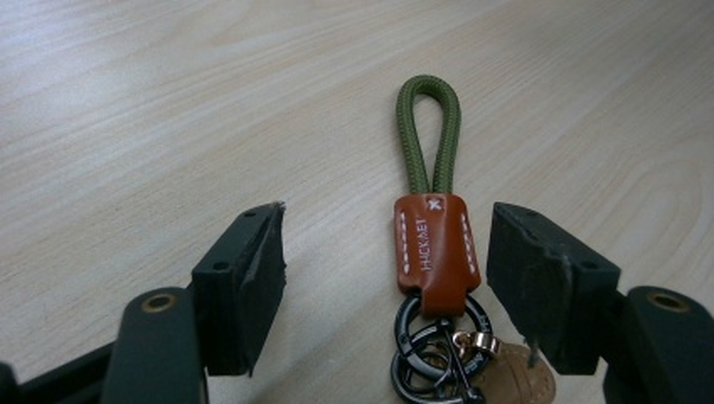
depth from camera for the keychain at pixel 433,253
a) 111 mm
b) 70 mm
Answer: a) 111 mm
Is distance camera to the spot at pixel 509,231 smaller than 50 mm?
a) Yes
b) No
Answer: b) No
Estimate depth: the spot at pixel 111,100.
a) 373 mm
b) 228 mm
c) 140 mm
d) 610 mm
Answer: c) 140 mm
